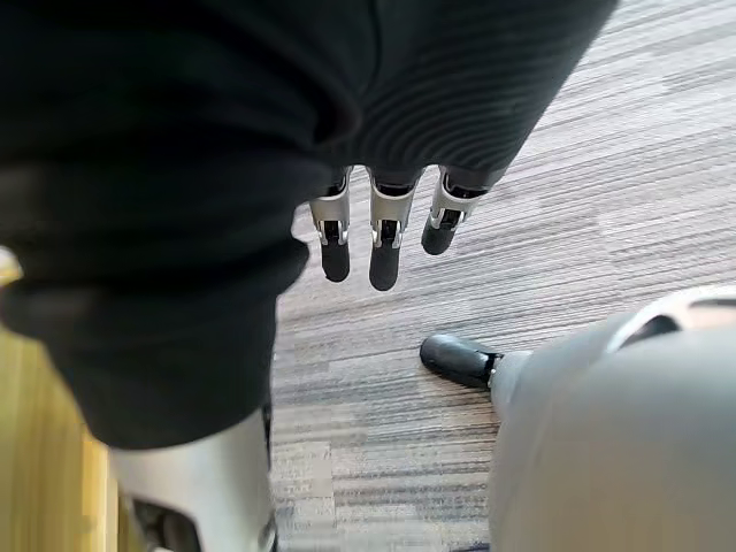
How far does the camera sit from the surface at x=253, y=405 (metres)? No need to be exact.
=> ~0.06 metres
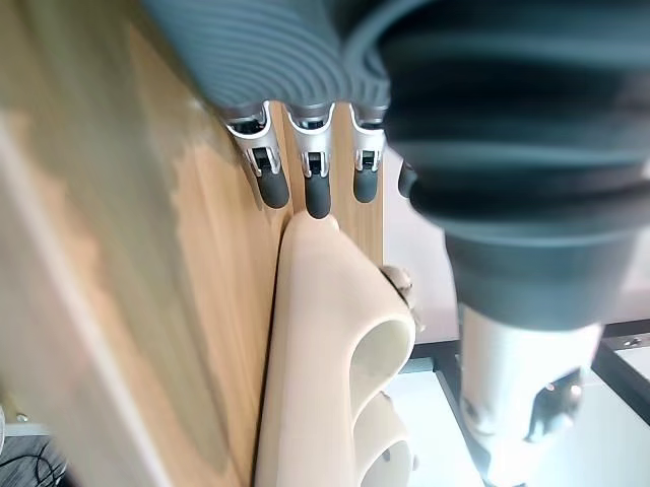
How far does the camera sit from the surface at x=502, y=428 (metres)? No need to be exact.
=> ~0.08 metres
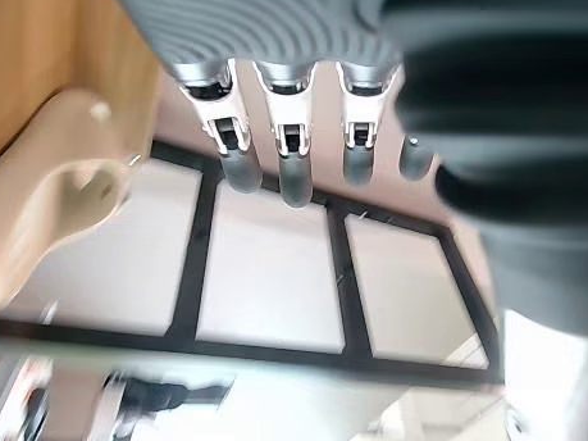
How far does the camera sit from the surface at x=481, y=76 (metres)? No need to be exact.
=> ~0.06 metres
